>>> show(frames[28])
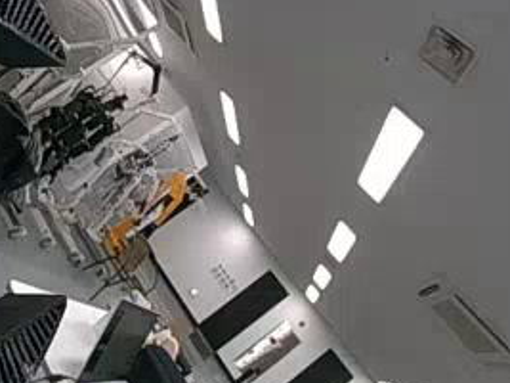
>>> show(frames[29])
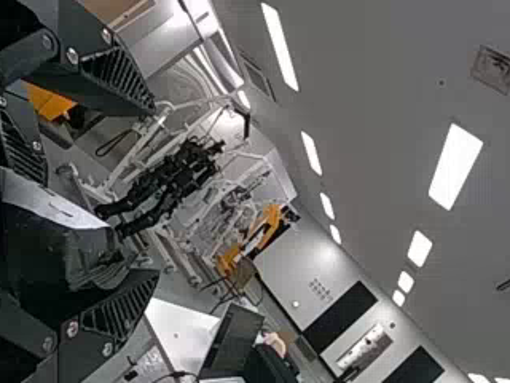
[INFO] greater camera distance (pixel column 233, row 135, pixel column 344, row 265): pixel column 344, row 265
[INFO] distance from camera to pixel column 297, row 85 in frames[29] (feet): 15.0
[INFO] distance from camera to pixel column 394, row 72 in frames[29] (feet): 9.1
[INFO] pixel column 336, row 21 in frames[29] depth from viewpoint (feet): 9.7
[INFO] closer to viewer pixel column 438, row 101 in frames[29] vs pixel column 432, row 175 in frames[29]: pixel column 438, row 101 in frames[29]
